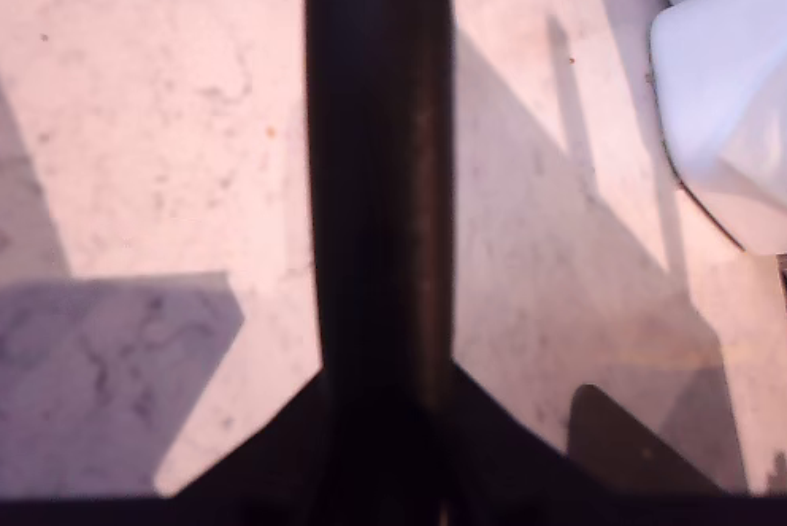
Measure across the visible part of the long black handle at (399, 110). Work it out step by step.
Actual span ≈ 1.6 cm
Edges: (308, 111), (451, 110)
Span in the image = √((451 − 308)² + (111 − 110)²) = 143 px
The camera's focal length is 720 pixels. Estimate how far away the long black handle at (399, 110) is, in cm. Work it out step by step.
Depth = focal length × actual span / span in the image = 720 × 1.6 / 143 = 8.1 cm
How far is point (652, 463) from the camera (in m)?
0.306
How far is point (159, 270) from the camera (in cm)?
14.0
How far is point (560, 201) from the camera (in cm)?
30.3
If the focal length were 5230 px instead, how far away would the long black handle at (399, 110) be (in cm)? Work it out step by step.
Depth = focal length × actual span / span in the image = 5230 × 1.6 / 143 = 58.5 cm
